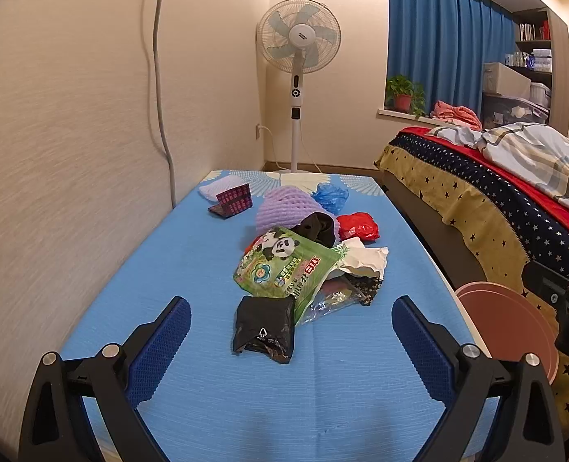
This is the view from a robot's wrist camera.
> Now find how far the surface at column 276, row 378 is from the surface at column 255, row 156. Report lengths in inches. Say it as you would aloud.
fifty-one inches
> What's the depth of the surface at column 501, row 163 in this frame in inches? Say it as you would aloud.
eighteen inches
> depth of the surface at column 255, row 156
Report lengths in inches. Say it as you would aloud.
fifty-four inches
